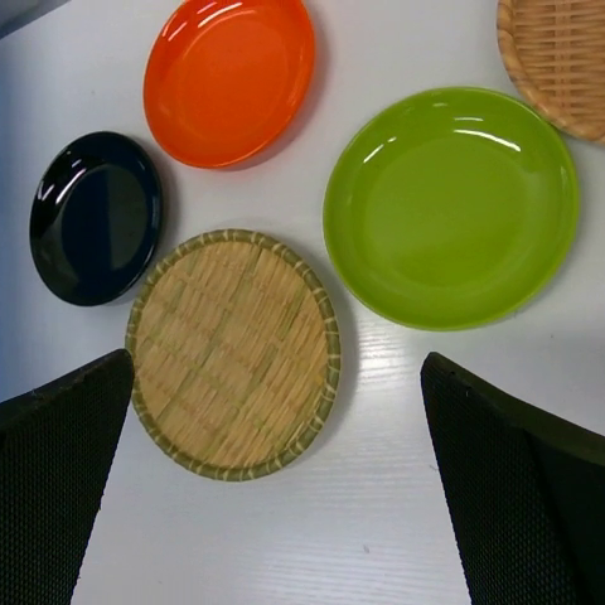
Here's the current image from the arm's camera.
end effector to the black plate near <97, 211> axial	25 cm
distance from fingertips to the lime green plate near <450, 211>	20 cm
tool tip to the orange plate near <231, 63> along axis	31 cm
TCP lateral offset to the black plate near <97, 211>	17 cm to the left
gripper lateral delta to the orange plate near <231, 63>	5 cm to the left
